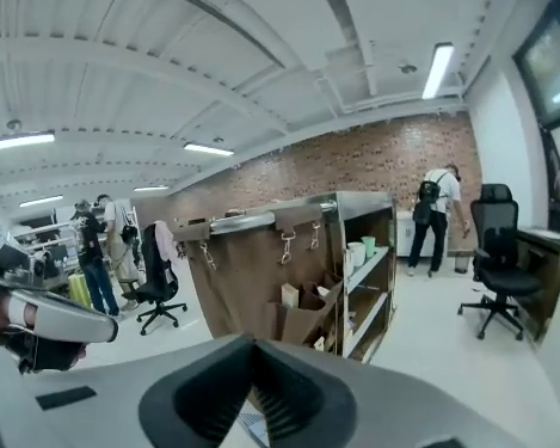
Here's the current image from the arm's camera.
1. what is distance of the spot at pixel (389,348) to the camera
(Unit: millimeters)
1052 mm.
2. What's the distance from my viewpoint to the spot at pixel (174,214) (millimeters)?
4821 mm.
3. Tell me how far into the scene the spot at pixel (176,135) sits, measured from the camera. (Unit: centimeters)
319.8 cm.
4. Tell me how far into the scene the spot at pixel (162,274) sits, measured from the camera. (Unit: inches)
62.6 in.
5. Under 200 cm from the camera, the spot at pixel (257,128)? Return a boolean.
False
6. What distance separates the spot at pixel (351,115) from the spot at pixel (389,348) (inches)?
143.2 in.
